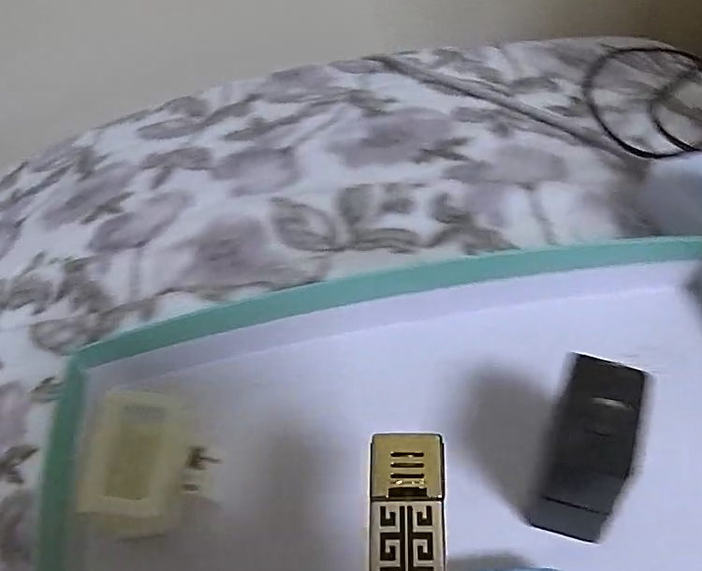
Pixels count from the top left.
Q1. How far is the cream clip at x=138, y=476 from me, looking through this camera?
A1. About 7.7 inches.

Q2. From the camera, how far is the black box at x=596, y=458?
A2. About 5.6 inches.

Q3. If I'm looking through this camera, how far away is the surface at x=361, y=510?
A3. About 7.7 inches.

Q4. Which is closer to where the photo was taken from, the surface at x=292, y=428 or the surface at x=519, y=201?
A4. The surface at x=292, y=428.

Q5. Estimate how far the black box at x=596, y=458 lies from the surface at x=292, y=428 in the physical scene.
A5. About 4.8 inches.

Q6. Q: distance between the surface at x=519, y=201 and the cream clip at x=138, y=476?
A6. About 8.7 inches.

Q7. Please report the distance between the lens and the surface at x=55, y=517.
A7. About 7.7 inches.

